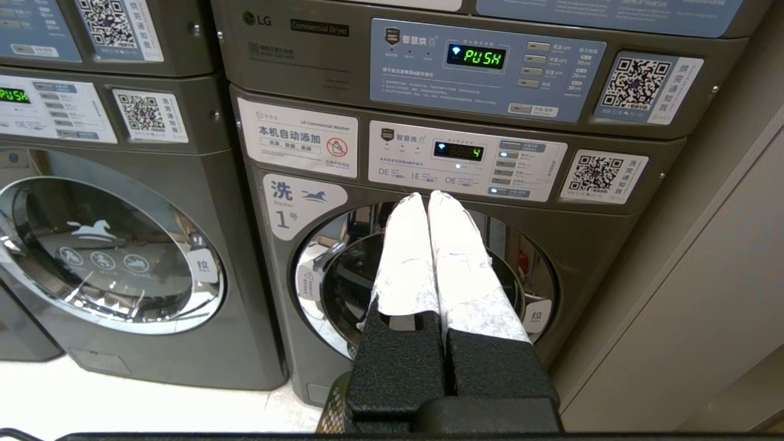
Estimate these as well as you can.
how long is the white printed label at pixel (297, 138)
(in centimetres)
=> 18.5 cm end to end.
camera to the white printed label at pixel (297, 138) distance pls
(in centimetres)
=> Around 61.2 cm.
